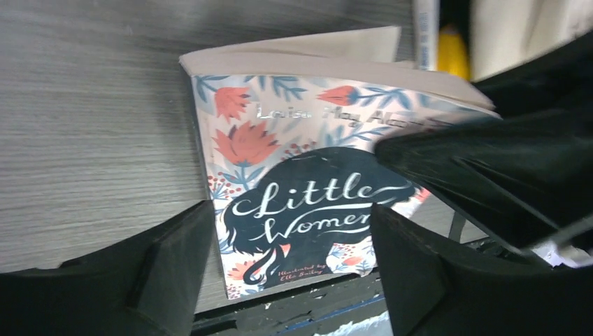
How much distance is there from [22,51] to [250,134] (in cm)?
10.3

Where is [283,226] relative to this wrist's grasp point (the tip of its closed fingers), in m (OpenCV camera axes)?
(-0.005, 0.020, 0.052)

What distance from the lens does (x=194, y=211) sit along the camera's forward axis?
121 mm

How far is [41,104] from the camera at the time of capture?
0.141 metres

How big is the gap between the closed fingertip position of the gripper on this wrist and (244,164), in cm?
3.1

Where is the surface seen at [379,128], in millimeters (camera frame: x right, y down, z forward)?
(40, -19, 144)

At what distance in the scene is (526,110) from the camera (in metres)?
0.140

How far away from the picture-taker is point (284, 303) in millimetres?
326

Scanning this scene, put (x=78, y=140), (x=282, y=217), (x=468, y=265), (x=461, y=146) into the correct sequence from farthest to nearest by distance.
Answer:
(x=282, y=217)
(x=78, y=140)
(x=461, y=146)
(x=468, y=265)

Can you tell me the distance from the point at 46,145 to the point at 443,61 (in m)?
0.251

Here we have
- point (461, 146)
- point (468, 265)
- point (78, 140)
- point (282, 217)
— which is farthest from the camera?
point (282, 217)

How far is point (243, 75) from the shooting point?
0.121 meters

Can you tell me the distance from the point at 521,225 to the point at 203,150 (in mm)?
152

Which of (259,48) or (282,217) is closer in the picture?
(259,48)

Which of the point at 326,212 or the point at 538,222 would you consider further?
the point at 326,212

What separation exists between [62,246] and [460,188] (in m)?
0.228

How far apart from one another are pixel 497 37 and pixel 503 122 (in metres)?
0.107

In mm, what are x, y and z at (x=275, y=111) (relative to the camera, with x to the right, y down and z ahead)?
(-10, -25, 135)

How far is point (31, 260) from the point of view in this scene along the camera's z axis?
17.9 cm

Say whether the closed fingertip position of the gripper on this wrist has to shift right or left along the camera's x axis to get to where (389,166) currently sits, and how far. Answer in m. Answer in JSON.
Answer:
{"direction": "right", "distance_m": 0.050}

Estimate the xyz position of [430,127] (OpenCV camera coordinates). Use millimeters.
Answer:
(62, -19, 140)

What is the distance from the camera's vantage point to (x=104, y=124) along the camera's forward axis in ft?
0.516

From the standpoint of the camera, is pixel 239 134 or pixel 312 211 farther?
pixel 312 211

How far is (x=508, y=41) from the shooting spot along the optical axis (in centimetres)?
20.4

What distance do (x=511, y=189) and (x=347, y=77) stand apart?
85mm

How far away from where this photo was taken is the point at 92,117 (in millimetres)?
153

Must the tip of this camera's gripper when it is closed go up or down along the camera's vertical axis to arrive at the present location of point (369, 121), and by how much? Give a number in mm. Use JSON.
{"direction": "up", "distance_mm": 40}
